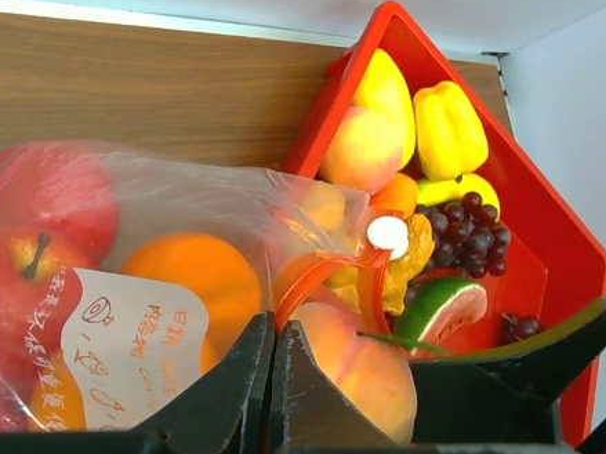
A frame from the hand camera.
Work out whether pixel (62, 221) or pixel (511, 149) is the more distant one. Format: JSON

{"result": "pixel (511, 149)"}

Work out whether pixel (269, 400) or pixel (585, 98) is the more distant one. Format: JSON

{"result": "pixel (585, 98)"}

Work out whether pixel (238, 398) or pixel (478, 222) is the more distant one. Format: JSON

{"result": "pixel (478, 222)"}

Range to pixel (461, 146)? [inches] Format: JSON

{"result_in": 19.9}

